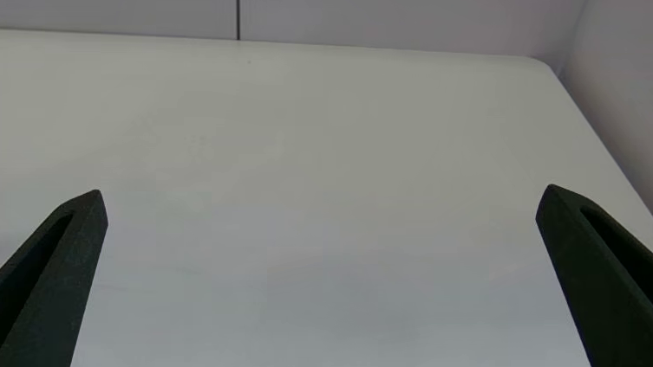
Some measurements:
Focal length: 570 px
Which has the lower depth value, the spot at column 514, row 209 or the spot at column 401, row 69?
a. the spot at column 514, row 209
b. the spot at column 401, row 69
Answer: a.
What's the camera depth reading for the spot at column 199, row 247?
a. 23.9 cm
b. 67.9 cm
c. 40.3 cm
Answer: c.
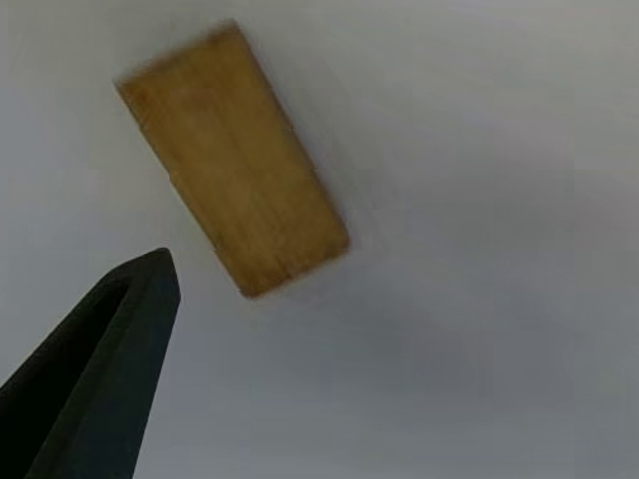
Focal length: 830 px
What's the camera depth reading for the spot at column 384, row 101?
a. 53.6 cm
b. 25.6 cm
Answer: b.
